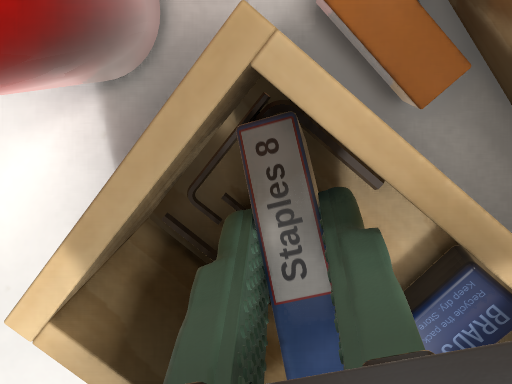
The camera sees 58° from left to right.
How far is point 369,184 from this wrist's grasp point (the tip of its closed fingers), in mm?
42

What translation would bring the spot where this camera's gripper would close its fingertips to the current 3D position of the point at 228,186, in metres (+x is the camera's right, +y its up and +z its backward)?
(-0.023, 0.013, -0.034)

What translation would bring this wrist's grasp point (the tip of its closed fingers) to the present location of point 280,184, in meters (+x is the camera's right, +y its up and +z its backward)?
(-0.005, 0.013, 0.012)

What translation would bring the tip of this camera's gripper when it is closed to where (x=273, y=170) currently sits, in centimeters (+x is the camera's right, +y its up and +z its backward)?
(-0.7, 1.8, 1.0)

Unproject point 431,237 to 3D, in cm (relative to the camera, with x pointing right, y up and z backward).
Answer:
(7.0, -1.8, -18.3)

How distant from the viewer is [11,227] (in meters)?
0.208

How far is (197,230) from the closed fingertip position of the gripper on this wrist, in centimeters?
5.5

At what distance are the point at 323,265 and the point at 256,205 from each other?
2.7 centimetres

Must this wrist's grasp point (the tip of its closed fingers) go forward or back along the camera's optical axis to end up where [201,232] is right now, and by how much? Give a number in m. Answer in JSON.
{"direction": "forward", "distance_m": 0.041}

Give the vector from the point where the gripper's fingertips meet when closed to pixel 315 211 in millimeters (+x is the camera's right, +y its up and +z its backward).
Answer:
(5, 5, 15)

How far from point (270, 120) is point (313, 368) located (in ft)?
0.244

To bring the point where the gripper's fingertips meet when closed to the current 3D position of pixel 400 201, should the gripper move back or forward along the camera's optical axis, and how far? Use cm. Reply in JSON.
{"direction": "forward", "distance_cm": 2.8}

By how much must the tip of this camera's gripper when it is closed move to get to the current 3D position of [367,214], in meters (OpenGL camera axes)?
(0.032, 0.002, -0.031)

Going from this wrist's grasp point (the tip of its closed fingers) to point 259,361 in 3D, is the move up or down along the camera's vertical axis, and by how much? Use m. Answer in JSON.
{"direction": "down", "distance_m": 0.029}

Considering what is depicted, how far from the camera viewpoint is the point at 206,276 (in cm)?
11.9

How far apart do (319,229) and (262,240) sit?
0.017m

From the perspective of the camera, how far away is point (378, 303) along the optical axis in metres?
0.091

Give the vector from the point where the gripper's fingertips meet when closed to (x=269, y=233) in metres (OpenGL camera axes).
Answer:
(-0.008, -0.001, 0.014)

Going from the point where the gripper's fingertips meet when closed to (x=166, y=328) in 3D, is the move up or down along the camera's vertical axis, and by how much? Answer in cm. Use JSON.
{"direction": "down", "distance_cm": 3.2}

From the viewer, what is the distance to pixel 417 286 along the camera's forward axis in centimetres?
18.2
